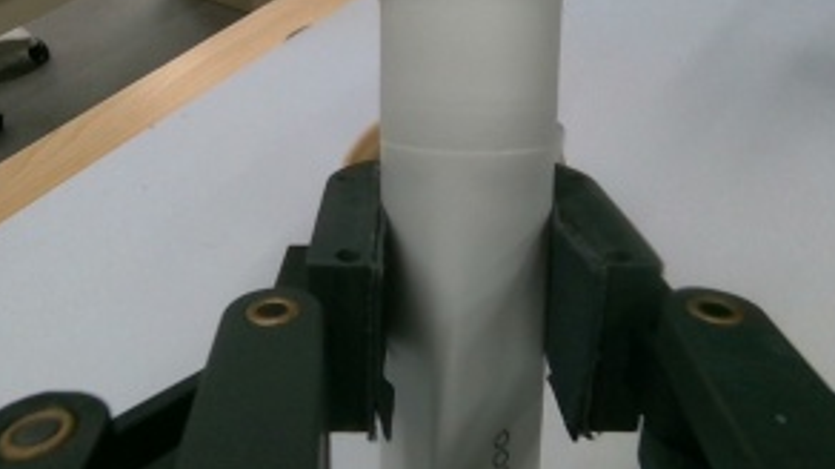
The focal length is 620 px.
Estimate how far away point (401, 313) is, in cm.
9.0
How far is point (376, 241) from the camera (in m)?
0.081
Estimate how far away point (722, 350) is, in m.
0.062
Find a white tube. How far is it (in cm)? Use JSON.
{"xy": [470, 21], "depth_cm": 8.1}
